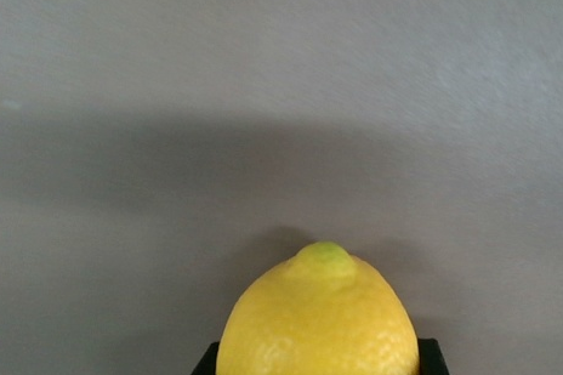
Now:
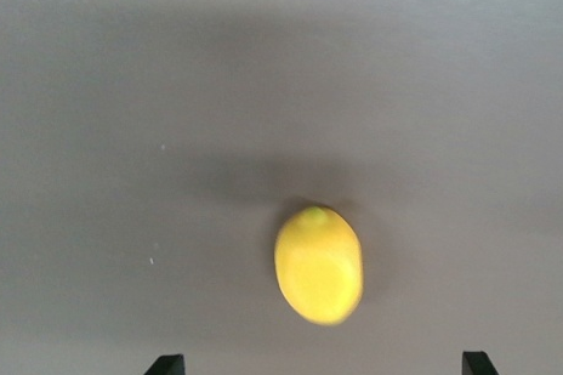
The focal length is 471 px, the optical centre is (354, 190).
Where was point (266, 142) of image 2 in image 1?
[227, 112]
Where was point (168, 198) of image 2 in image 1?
[1, 229]
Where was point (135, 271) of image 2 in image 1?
out of view
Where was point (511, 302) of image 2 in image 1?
out of view
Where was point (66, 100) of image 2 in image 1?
out of view
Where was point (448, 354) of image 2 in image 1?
out of view
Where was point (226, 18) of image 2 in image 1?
out of view
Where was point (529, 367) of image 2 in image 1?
out of view
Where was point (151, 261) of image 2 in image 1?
out of view
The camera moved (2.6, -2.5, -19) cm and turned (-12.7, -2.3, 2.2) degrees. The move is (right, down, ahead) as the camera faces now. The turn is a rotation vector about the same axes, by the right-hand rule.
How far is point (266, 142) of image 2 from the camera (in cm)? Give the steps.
In image 1: (227, 112)
Lens distortion: small
With the camera's turn undone = (227, 112) rotated by (12.7, 2.3, -2.2) degrees = (235, 5)
Parallax in y = 5 - 142 = -137 px
Pixels from centre = 5 - 190 = -185 px
Depth = (focal length * move down - pixels from centre * move ahead) / parallax = (471 * (-2.5) - (-185) * (-19)) / (-137) = (-1177.5 - 3515) / (-137) = -4692.5 / (-137) = 34.3 cm
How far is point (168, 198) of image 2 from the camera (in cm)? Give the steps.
In image 1: (1, 229)
Lens distortion: small
With the camera's turn undone = (1, 229) rotated by (12.7, 2.3, -2.2) degrees = (28, 137)
Parallax in x = 28 - 168 = -140 px
Pixels from centre = 28 - 354 = -326 px
Depth = (focal length * move right - pixels from centre * move ahead) / parallax = (471 * 2.6 - (-326) * (-19)) / (-140) = (1224.6 - 6194) / (-140) = -4969.4 / (-140) = 35.5 cm
